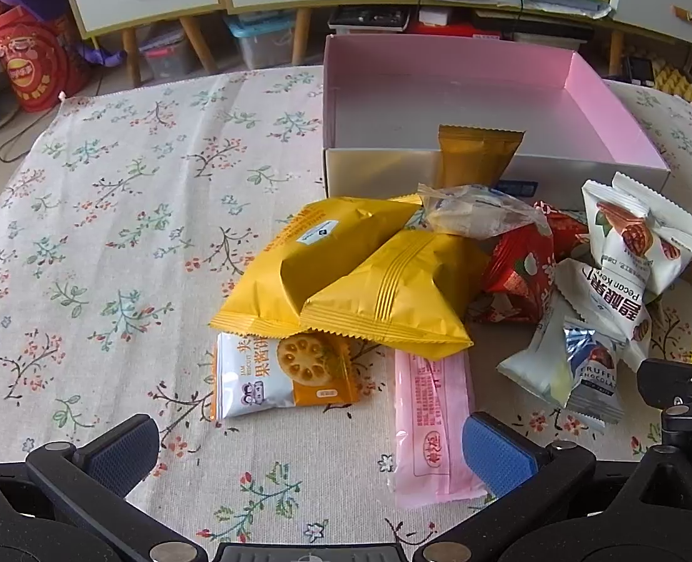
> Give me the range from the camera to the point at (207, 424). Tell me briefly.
The point at (207, 424) is at a depth of 22.6 centimetres.
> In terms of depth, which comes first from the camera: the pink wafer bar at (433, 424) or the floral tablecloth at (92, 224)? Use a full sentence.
Of the pink wafer bar at (433, 424) and the floral tablecloth at (92, 224), nearest the camera position is the pink wafer bar.
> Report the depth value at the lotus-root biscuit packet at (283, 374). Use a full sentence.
The lotus-root biscuit packet at (283, 374) sits 22.9 centimetres from the camera.
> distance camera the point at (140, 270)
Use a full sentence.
The camera's distance to the point at (140, 270) comes out to 29.3 centimetres.
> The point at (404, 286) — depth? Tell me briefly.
The point at (404, 286) is at a depth of 19.6 centimetres.
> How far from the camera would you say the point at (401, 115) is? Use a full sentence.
Relative to the camera, the point at (401, 115) sits at a depth of 38.3 centimetres.
